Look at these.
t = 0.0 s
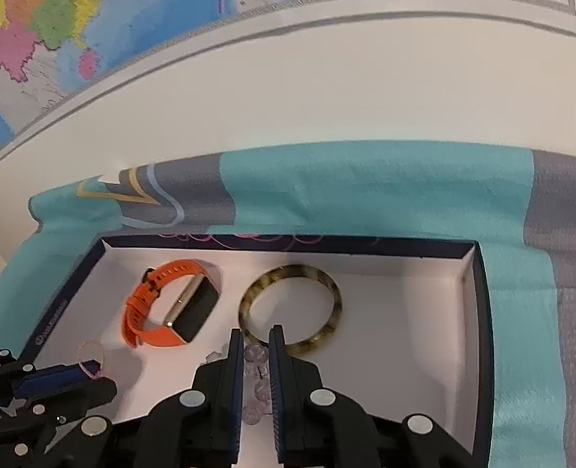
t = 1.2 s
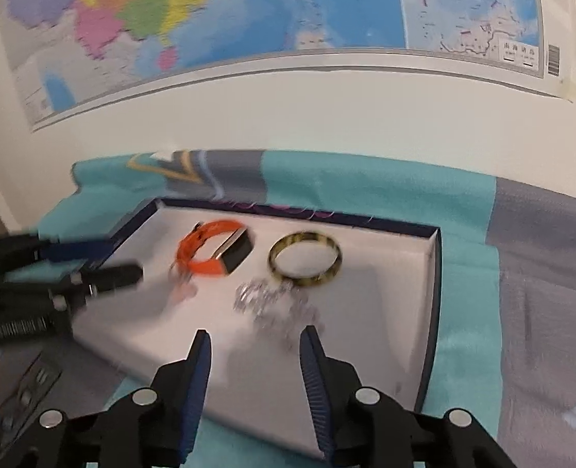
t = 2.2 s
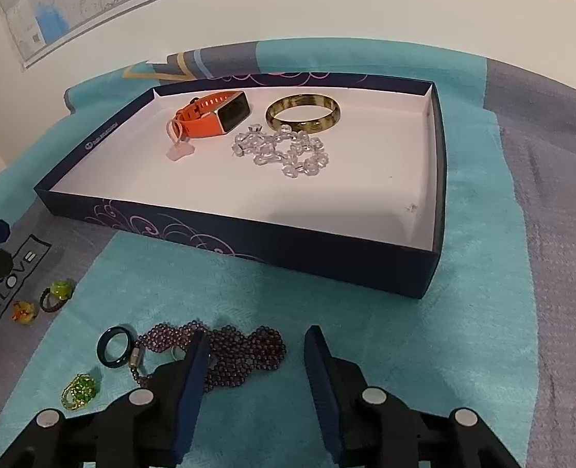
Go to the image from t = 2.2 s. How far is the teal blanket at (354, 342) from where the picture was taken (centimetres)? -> 12.2cm
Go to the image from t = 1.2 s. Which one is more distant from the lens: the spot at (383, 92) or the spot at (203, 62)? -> The spot at (203, 62)
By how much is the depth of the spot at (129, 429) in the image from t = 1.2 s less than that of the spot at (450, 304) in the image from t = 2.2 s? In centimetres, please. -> 7.2cm
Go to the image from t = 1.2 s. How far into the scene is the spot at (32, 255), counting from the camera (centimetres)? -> 17.1cm
